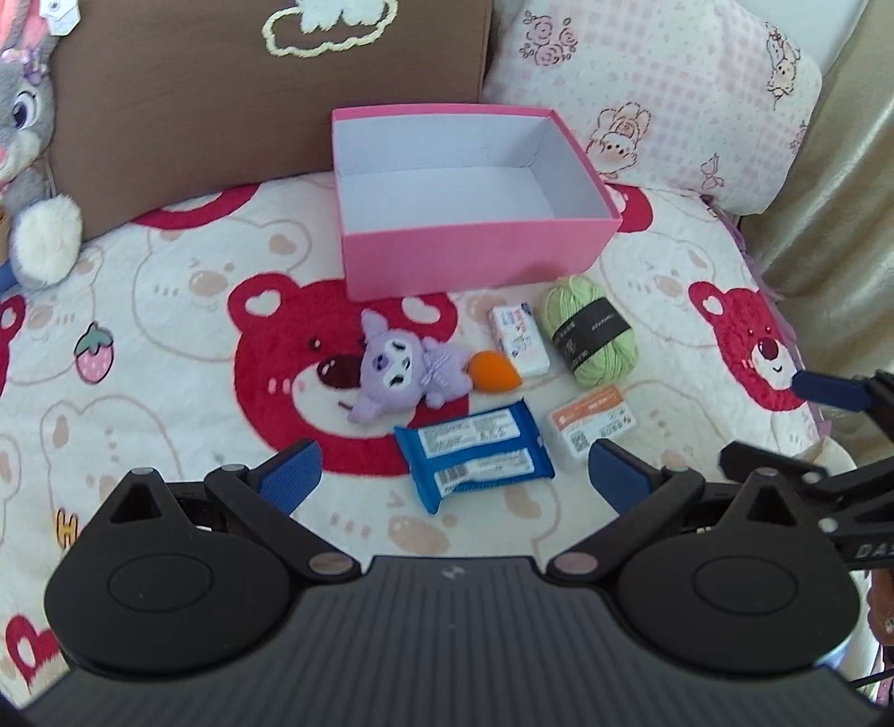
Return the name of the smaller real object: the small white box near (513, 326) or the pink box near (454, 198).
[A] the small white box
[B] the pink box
A
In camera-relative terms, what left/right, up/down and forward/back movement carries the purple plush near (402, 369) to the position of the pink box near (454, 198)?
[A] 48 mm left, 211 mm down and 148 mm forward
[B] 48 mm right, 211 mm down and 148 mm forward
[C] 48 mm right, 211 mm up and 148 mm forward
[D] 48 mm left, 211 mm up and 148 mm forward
C
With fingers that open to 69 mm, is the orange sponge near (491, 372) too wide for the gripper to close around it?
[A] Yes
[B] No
B
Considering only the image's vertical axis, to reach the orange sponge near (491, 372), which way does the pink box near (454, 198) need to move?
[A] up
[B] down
B
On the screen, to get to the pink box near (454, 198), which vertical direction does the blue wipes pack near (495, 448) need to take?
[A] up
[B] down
A
